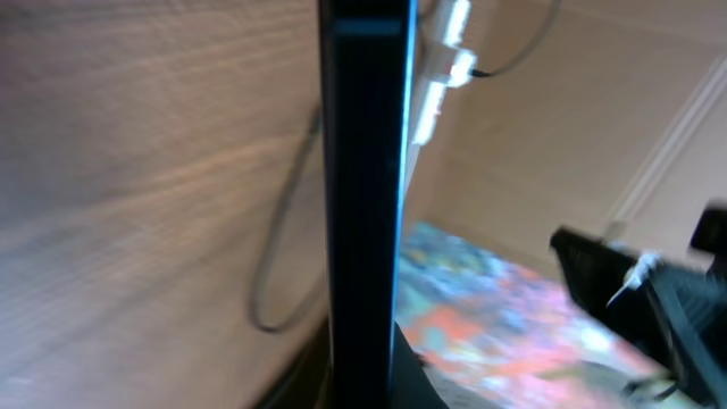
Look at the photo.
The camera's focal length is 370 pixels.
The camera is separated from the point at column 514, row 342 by 111 cm.
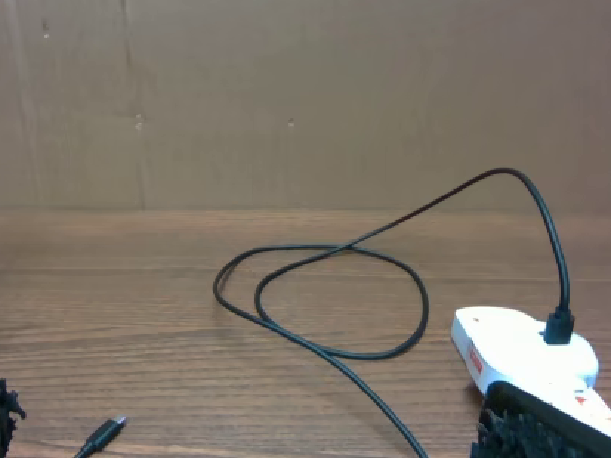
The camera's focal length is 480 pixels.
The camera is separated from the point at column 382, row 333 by 41 cm.
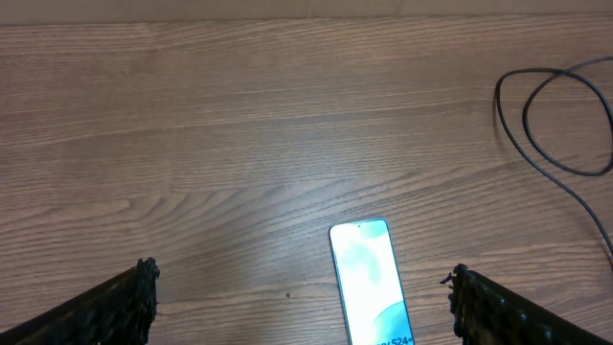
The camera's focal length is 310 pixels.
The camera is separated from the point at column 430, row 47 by 49 cm.
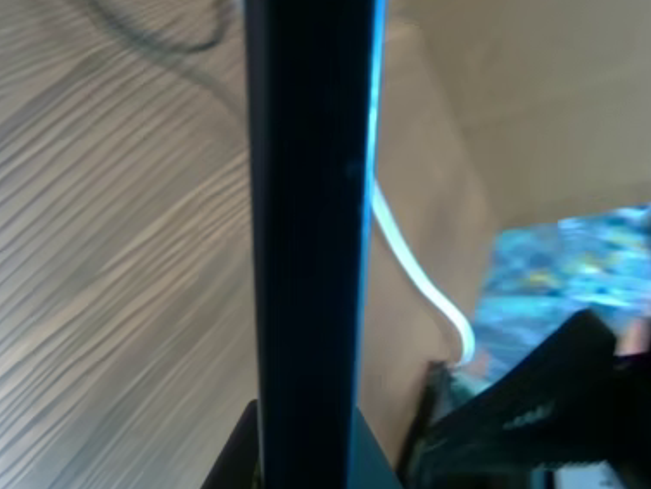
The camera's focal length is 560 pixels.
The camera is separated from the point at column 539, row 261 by 106 cm.
